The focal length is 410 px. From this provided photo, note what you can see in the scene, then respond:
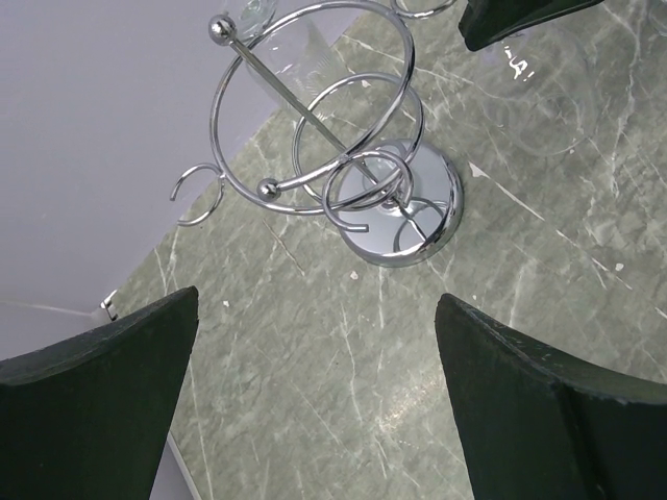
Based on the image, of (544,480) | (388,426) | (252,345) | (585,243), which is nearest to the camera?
(544,480)

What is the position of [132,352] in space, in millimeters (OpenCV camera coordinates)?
(-50, 25, 102)

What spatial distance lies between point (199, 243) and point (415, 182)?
325 mm

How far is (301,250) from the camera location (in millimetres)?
514

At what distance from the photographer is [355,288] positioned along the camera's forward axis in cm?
47.0

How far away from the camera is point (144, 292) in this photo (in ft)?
2.029

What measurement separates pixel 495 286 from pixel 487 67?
244mm

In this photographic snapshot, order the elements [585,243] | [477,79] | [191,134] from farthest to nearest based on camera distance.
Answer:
[191,134]
[477,79]
[585,243]

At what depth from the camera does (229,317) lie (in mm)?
538

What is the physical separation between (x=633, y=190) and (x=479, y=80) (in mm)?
196

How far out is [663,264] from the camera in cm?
35.0

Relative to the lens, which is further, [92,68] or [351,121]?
[351,121]

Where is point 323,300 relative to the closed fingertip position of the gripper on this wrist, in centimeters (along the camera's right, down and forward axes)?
(-0.4, 3.9, 33.5)

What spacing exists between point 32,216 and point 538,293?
58.8 cm

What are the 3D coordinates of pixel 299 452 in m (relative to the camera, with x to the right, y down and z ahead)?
(-0.036, 0.224, 0.454)

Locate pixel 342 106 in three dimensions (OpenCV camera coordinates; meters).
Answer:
(0.013, -0.192, 0.536)

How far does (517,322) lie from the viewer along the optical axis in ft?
1.277

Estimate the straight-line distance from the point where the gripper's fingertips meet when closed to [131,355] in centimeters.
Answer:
6.6

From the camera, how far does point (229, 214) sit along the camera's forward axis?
57.9 cm

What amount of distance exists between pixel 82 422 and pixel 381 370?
37.9cm

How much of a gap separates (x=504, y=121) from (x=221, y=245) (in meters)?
0.391

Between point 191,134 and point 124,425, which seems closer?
point 124,425

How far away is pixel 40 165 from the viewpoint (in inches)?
18.41

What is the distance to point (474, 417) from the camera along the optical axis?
0.108 metres

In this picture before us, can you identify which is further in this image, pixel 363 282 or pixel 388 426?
pixel 363 282

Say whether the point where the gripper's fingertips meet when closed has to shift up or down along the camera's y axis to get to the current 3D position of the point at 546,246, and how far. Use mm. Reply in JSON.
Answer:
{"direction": "up", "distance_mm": 24}

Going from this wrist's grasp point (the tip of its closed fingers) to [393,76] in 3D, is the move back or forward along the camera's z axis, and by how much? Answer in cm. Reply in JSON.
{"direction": "forward", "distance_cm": 23.3}
